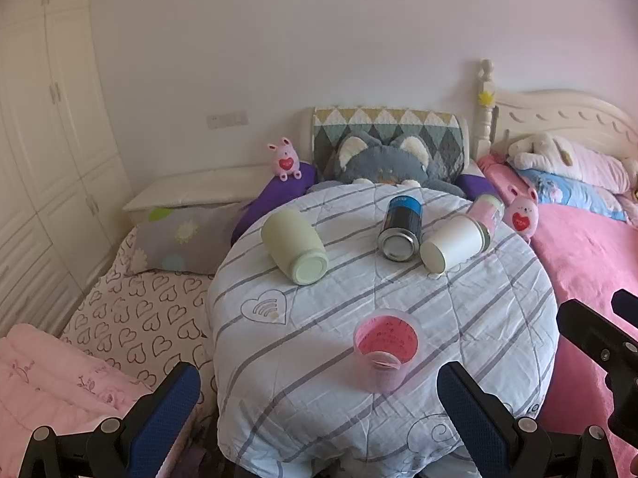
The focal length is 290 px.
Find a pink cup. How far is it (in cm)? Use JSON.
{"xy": [386, 339], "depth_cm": 27.0}
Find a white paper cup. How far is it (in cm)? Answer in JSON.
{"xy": [461, 238], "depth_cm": 38.0}
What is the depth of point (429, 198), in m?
0.58
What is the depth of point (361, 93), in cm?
112.7
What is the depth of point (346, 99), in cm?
115.7
